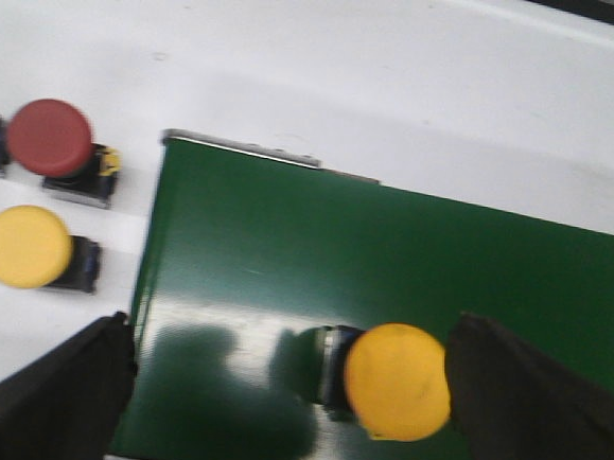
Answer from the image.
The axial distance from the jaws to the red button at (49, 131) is 15.1 centimeters.
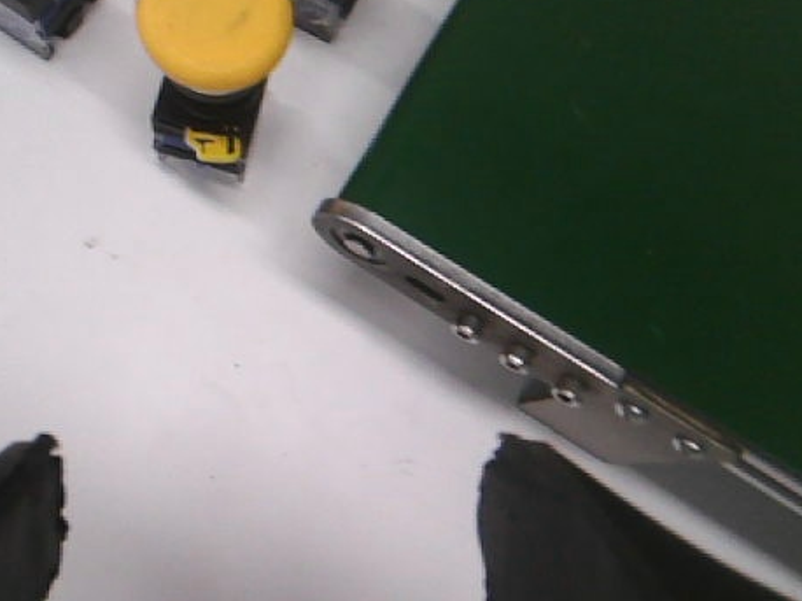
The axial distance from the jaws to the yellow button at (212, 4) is 12.6 centimeters.
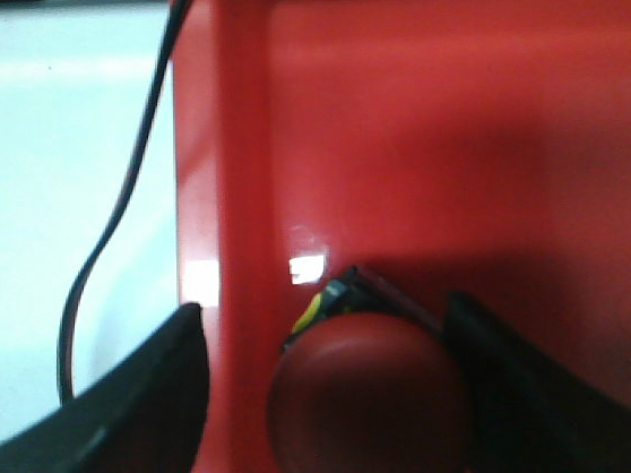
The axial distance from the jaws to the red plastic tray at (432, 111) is 8.4 centimeters.
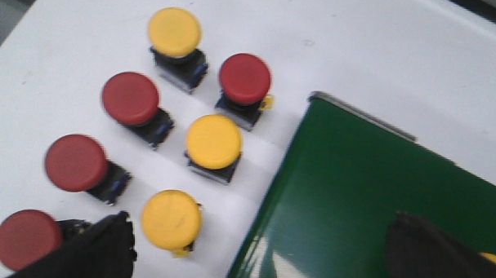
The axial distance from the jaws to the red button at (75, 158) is 14.5 centimeters.
